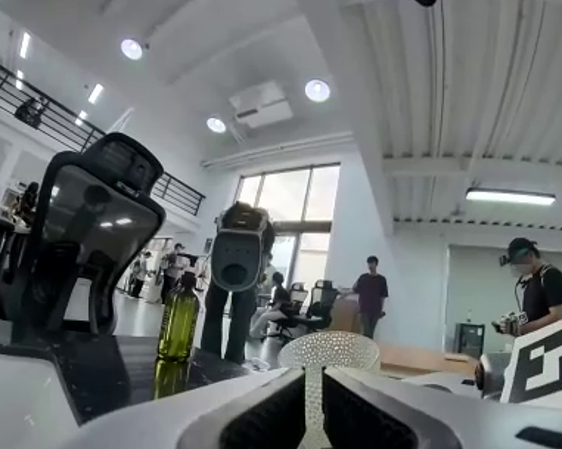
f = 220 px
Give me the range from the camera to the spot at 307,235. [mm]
approximately 5064 mm
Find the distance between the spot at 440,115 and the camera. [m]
approximately 1.954 m
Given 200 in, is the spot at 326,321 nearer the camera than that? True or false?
true
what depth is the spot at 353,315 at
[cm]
approximately 326.8 cm
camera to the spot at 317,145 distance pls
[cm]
approximately 557.4 cm
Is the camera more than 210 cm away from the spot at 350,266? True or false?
true
